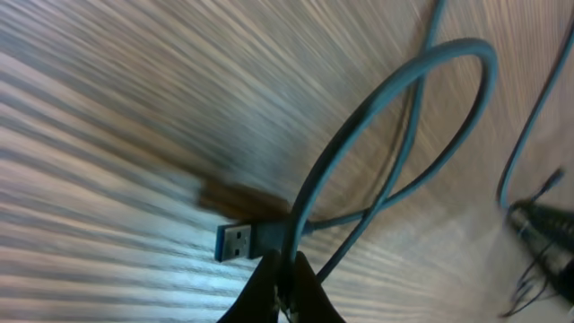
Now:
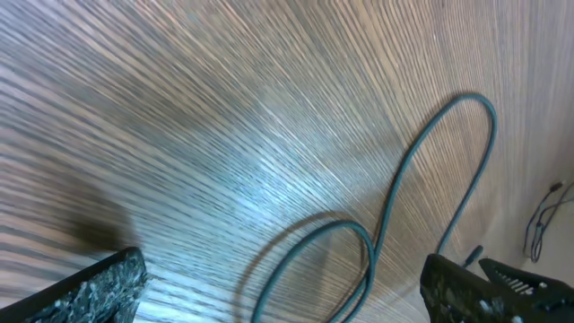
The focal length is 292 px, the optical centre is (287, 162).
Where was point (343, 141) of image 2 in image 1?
out of view
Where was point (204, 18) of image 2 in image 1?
out of view
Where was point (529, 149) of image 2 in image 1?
out of view
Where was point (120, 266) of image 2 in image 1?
on the gripper
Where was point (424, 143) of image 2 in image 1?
out of view
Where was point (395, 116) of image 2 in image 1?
out of view
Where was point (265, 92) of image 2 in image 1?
out of view
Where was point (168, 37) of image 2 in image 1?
out of view
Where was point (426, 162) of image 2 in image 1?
out of view
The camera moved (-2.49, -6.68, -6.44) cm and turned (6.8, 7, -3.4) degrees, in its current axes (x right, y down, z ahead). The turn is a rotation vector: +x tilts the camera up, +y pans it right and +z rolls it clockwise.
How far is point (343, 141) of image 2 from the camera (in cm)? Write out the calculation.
Same point in image 1: out of view, so can't triangulate
Estimated depth ≈ 14.6 cm
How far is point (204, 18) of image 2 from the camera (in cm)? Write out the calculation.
Same point in image 1: out of view, so can't triangulate
Estimated depth ≈ 8.7 cm
